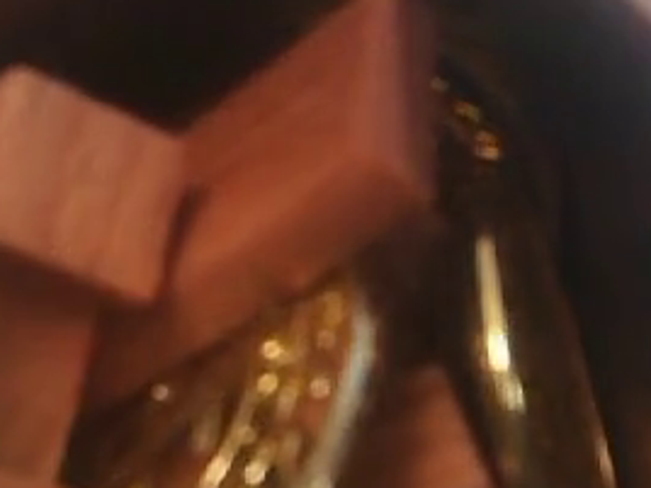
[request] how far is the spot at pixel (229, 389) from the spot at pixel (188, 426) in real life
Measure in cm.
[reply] 0.3
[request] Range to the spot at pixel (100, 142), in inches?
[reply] 2.8
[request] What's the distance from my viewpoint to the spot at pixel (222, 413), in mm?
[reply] 70
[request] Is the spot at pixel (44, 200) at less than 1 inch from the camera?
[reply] Nope
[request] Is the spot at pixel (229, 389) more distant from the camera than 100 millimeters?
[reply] Nope
